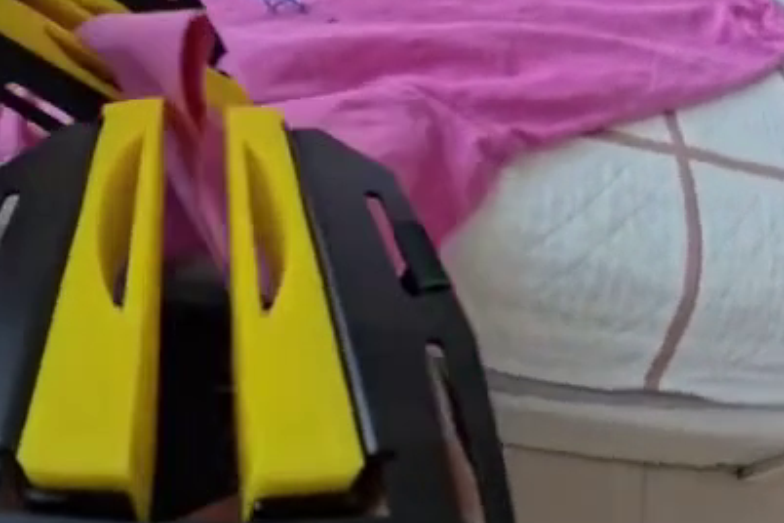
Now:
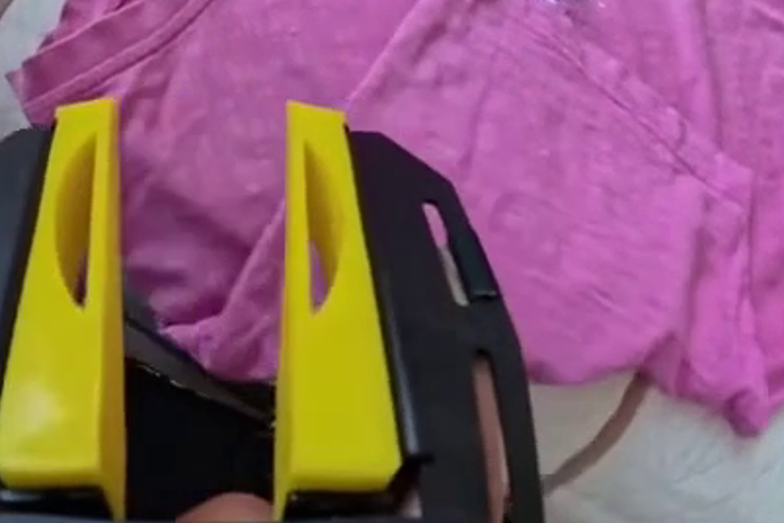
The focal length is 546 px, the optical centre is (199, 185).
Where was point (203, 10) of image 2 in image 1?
hidden
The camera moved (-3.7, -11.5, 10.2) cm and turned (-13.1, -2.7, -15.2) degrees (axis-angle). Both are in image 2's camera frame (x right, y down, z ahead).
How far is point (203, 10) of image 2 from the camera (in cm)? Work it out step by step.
In image 1: hidden, so can't triangulate
Estimated depth ≈ 24.5 cm
